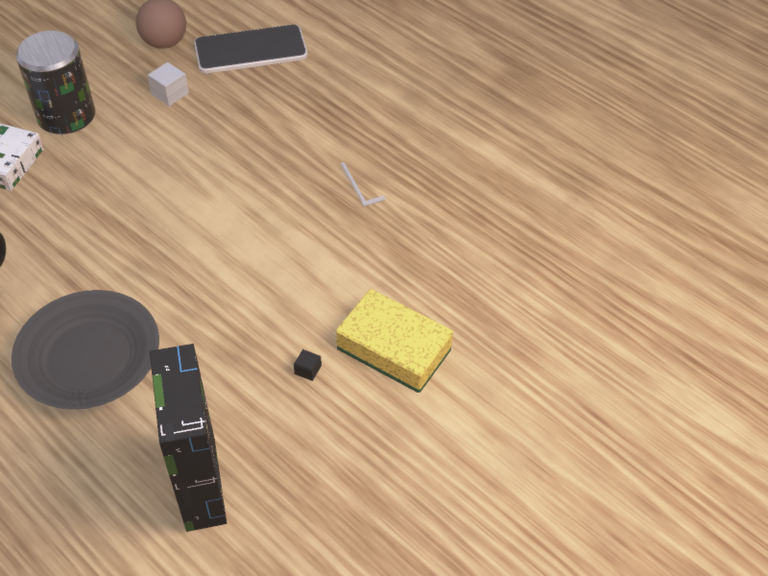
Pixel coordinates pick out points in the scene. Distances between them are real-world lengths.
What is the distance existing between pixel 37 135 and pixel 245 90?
0.883ft

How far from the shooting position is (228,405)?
1.078m

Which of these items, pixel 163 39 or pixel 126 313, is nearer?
pixel 126 313

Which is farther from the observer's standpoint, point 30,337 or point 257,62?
point 257,62

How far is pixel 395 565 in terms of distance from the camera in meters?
0.974

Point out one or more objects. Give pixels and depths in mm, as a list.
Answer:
- can (56, 82): 1250 mm
- cube (307, 365): 1085 mm

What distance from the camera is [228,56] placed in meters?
1.406

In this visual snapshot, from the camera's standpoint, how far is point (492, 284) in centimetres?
118.2

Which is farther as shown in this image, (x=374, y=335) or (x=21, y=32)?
(x=21, y=32)

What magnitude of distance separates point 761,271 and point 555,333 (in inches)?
10.33

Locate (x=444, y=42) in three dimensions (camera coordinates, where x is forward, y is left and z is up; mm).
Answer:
(1444, -84, 338)

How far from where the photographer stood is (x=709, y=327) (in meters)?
1.150

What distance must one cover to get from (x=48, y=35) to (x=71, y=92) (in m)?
0.074

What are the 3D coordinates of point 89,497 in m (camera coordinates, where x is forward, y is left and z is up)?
(1.012, 0.284, -0.203)

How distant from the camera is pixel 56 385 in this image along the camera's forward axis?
42.61 inches

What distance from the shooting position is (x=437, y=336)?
3.588 feet

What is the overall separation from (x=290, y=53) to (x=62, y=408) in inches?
23.62

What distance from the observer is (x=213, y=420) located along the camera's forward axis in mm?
1067
